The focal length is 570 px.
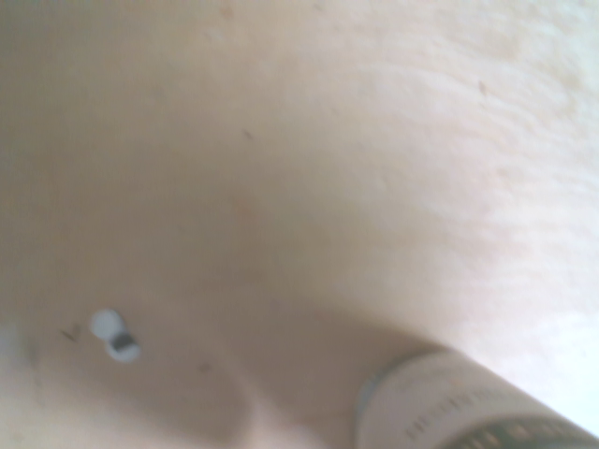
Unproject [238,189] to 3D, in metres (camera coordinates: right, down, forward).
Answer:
(-0.017, -0.010, 0.157)

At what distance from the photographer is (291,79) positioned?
0.156 meters

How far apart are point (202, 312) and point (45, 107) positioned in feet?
0.230

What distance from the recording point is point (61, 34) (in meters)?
0.154

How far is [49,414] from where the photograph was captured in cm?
15.6

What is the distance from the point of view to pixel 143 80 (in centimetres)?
15.5

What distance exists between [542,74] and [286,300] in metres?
0.095

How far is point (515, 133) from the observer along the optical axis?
159 mm

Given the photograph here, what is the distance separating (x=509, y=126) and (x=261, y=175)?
0.070 m

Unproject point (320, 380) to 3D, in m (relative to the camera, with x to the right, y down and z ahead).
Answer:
(0.006, 0.043, 0.158)

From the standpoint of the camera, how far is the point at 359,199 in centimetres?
15.8

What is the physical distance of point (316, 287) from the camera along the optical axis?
0.518 ft

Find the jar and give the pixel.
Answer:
[468,412]

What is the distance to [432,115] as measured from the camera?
0.158 metres
